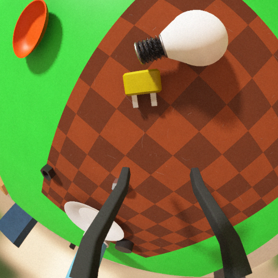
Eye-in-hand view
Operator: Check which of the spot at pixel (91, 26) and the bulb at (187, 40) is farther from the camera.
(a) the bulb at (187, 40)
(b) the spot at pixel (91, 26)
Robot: b
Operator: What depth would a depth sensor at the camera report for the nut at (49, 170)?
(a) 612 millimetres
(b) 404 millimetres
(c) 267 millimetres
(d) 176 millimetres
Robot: c
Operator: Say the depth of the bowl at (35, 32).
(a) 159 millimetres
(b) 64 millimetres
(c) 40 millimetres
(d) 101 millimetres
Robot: a
